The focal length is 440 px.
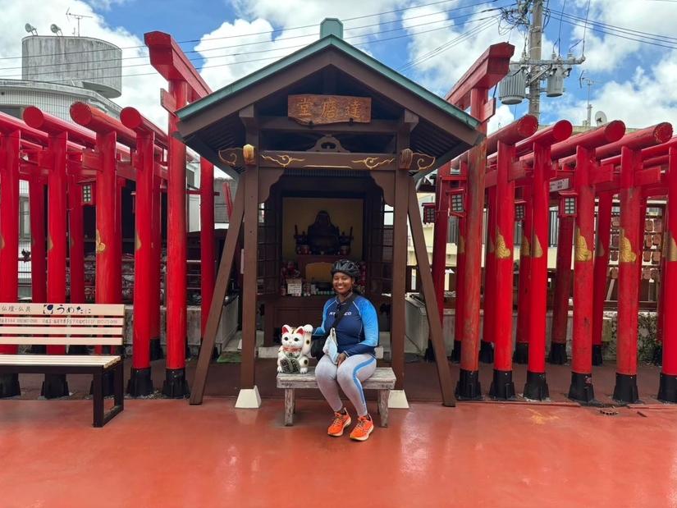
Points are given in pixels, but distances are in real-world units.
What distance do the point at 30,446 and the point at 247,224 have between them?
282 cm

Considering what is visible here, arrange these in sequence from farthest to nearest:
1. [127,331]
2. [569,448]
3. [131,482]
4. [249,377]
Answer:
[127,331] → [249,377] → [569,448] → [131,482]

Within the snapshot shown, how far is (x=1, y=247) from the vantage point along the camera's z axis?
5230 millimetres

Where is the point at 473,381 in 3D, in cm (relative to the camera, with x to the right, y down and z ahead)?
(161, 152, 532)

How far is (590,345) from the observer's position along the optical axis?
523 centimetres

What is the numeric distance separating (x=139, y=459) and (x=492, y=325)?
5667 millimetres

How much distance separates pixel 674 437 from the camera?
4372 mm

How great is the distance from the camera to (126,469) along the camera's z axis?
138 inches

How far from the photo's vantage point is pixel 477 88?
532 centimetres

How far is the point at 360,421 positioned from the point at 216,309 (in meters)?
2.02

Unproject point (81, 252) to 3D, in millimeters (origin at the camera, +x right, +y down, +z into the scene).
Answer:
(-3753, -24, 6492)

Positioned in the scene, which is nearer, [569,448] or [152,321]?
[569,448]

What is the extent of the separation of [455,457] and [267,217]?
490cm

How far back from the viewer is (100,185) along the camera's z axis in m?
5.04

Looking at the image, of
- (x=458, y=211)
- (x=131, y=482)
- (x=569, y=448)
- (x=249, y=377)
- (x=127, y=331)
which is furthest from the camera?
(x=127, y=331)

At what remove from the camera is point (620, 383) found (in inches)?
210

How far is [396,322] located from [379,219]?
3.20 meters

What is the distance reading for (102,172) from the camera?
506 centimetres

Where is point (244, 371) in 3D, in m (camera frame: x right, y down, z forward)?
(-1.03, 1.29, 4.90)

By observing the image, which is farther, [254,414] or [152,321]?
[152,321]

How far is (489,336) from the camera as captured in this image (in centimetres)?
740

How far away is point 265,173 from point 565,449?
4.00m

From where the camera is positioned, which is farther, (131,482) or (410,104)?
(410,104)
